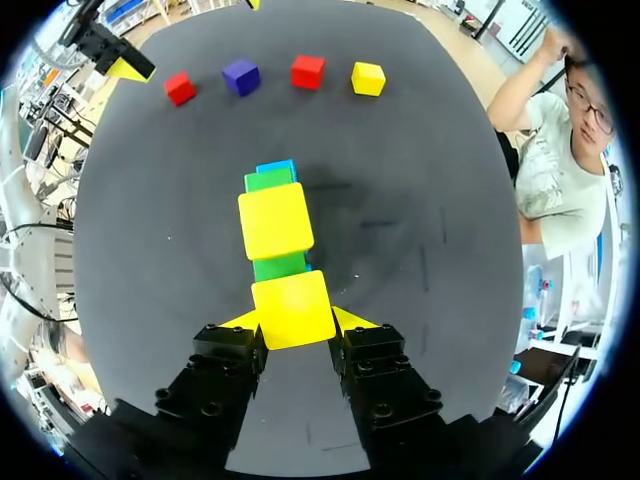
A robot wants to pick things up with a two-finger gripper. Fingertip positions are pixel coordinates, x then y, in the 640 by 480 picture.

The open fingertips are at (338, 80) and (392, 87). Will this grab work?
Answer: Yes

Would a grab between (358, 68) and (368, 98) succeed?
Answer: Yes

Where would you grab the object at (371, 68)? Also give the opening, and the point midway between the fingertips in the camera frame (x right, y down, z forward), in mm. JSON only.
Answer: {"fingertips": [[344, 79], [386, 86]], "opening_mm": 53, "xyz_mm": [69, -178, 196]}

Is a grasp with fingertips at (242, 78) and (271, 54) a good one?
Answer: No

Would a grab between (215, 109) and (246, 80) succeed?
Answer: No

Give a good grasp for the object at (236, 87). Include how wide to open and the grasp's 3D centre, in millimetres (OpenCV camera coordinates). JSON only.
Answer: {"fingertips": [[224, 93], [259, 71]], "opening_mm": 52, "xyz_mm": [-76, -178, 192]}

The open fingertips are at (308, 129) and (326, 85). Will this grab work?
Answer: No

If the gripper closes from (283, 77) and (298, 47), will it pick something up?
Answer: No

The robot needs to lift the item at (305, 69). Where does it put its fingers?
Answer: [[285, 73], [331, 81]]

